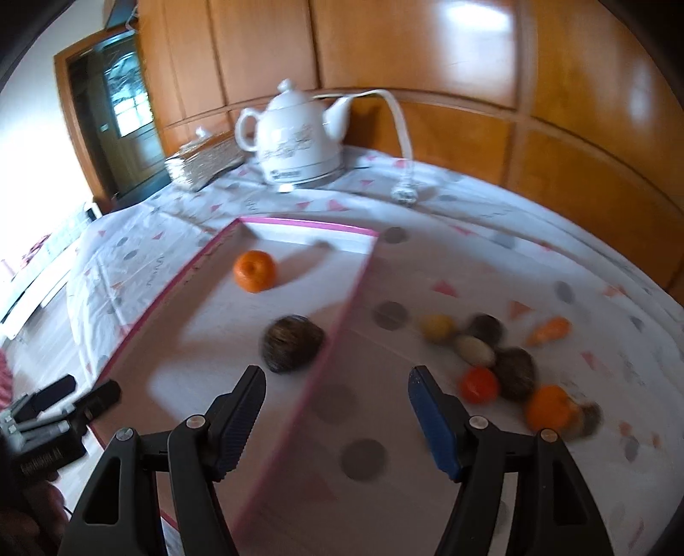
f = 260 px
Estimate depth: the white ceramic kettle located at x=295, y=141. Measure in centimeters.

approx. 35.4cm

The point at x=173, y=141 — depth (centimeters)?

approx. 93.5cm

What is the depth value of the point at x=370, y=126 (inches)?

approx. 16.3in

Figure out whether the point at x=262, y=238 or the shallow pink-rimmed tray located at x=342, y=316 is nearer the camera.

the shallow pink-rimmed tray located at x=342, y=316

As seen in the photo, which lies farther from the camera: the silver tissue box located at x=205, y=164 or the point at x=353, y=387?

the silver tissue box located at x=205, y=164

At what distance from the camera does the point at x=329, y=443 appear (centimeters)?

approx. 15.6cm

